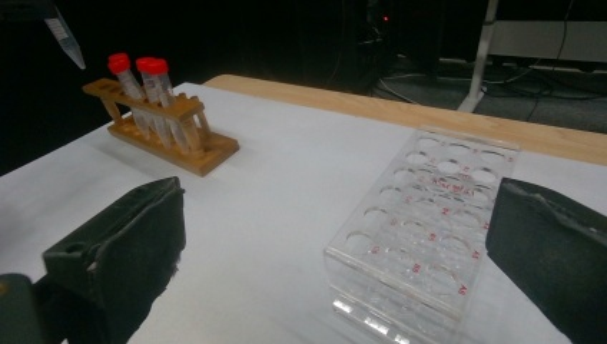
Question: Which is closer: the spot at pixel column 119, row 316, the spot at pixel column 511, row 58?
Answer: spot at pixel column 119, row 316

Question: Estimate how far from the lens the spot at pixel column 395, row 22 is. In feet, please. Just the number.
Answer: 6.3

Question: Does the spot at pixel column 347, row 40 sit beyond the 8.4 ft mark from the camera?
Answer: No.

